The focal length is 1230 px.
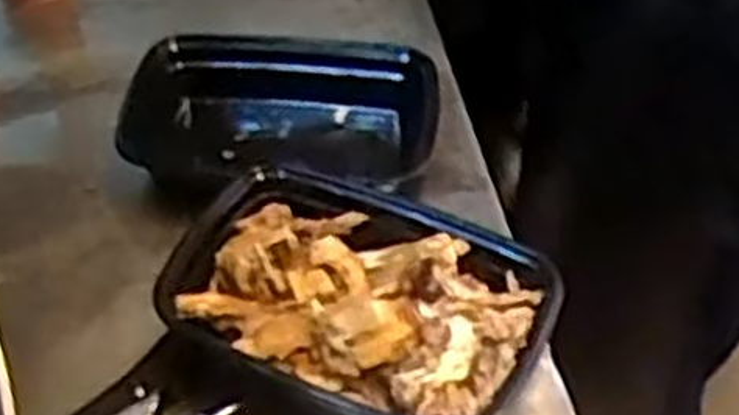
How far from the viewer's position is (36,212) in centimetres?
83.5

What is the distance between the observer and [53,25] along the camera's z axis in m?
1.004

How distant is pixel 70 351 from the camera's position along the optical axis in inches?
29.51

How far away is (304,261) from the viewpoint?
0.725 m

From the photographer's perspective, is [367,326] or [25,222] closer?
[367,326]

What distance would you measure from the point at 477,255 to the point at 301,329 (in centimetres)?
11.2

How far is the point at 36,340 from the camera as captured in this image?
74.2 cm

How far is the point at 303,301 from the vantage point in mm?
701

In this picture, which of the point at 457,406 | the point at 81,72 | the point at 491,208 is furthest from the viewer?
the point at 81,72

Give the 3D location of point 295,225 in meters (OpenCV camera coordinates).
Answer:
(-0.044, 0.011, 0.724)

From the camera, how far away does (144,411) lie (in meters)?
0.692

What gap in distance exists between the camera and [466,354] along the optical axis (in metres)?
0.680

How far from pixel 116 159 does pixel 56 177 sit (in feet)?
0.144

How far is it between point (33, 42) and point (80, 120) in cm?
14.8

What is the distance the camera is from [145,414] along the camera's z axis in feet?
2.263

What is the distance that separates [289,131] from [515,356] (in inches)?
11.44

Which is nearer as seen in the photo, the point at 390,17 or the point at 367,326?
the point at 367,326

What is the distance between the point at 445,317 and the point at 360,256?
7.3 centimetres

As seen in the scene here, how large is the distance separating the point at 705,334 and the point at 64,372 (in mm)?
865

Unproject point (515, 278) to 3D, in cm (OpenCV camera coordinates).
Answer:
(8.3, 4.1, 71.8)

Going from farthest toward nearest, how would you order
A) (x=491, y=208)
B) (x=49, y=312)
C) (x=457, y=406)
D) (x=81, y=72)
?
(x=81, y=72)
(x=491, y=208)
(x=49, y=312)
(x=457, y=406)

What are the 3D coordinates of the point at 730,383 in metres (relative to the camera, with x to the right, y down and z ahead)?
(0.449, 0.219, 1.582)
